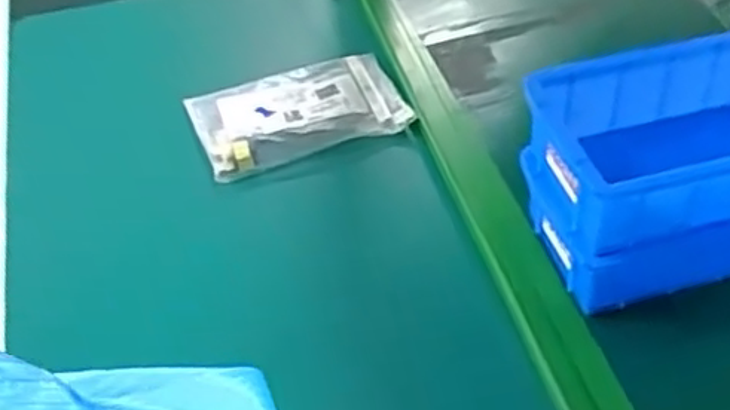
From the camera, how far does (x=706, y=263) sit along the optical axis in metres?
0.485

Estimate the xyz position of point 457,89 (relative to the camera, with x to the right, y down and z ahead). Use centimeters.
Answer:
(6.4, -7.9, 62.0)

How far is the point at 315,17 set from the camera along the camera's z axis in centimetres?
72.6

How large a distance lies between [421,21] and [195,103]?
0.183 m

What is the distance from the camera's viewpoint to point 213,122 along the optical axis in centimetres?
63.1

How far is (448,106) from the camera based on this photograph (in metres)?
0.619

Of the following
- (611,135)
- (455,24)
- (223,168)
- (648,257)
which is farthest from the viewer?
(455,24)

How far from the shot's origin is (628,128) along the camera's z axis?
1.688 feet

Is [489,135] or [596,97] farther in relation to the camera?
[489,135]

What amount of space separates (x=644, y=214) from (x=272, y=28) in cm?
38.1

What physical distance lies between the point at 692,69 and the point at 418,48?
0.212 metres

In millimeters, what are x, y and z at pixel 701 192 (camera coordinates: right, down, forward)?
(164, -6, 435)

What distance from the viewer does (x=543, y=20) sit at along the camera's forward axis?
0.666 m

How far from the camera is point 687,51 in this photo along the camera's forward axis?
19.23 inches

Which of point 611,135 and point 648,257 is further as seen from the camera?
point 611,135

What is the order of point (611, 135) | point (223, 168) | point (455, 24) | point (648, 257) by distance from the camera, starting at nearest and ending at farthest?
point (648, 257) → point (611, 135) → point (223, 168) → point (455, 24)

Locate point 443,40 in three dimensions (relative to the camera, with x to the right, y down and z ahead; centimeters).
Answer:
(6.0, -12.4, 68.2)

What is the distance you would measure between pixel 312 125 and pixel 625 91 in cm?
21.6

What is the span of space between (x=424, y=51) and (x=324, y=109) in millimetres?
87

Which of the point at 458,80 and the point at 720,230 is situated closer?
the point at 720,230

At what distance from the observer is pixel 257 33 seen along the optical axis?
72.0cm

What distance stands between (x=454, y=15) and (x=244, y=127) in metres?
0.189

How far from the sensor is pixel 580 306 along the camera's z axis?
0.493m
